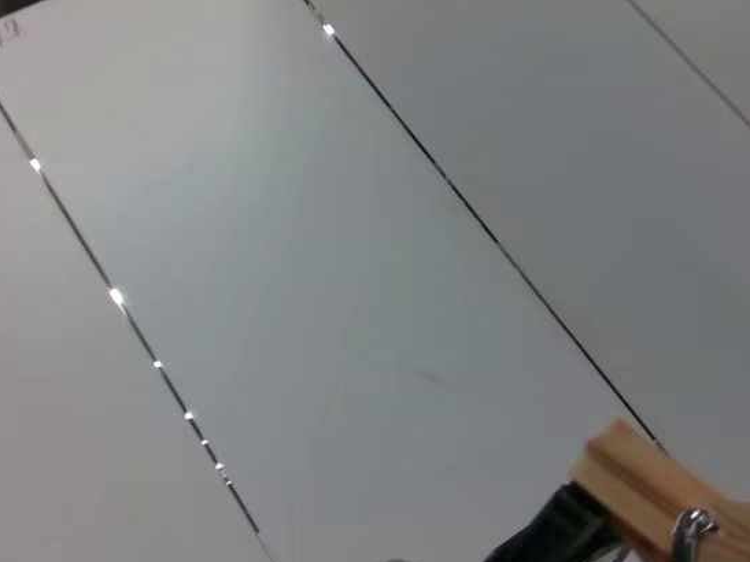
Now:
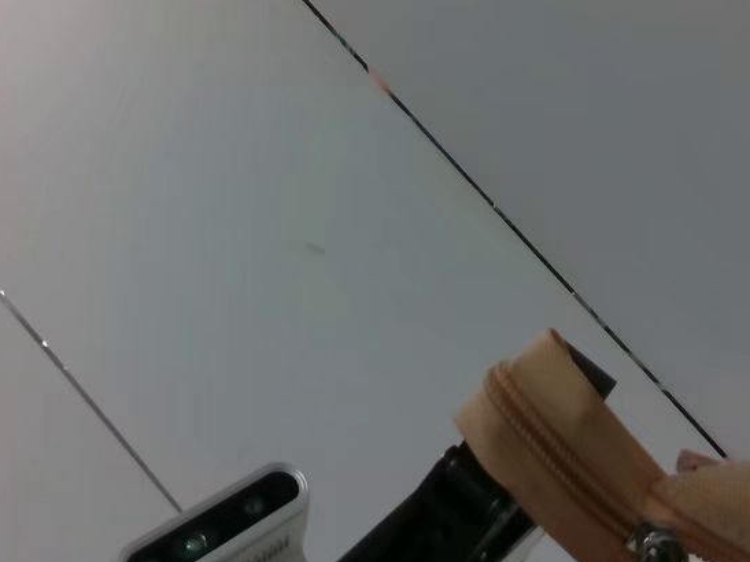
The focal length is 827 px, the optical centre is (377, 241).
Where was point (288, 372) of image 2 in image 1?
[397, 478]
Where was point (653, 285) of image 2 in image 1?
[728, 436]
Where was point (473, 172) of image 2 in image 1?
[570, 322]
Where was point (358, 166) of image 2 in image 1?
[470, 307]
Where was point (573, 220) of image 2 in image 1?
[658, 371]
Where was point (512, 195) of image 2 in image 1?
[604, 345]
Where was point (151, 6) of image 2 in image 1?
[314, 162]
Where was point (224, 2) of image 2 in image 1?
[371, 164]
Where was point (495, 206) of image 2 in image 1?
[588, 354]
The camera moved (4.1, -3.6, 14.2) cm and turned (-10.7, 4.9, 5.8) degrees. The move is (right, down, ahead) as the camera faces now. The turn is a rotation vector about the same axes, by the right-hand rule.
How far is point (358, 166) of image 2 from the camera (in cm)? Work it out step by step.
In image 1: (470, 307)
Lens distortion: small
Without the rotation = (470, 307) rotated by (10.7, -4.9, -5.8) degrees = (397, 146)
Parallax in x = 397 - 358 = 39 px
Pixels from centre = 397 - 377 = 20 px
Depth = (focal length · move right - pixels from centre · move ahead) / parallax = (827 · 4.1 - 20 · 14.2) / 39 = (3390.7 - 284) / 39 = 3106.7 / 39 = 79.7 cm
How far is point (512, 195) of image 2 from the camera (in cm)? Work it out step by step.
In image 1: (604, 345)
Lens distortion: small
Without the rotation = (604, 345) rotated by (10.7, -4.9, -5.8) degrees = (530, 170)
Parallax in y = 170 - 195 = -25 px
Pixels from centre = 170 - 241 = -71 px
Depth = (focal length · move down - pixels from centre · move ahead) / parallax = (827 · (-3.6) - (-71) · 14.2) / (-25) = (-2977.2 - (-1008.2)) / (-25) = -1969 / (-25) = 78.8 cm
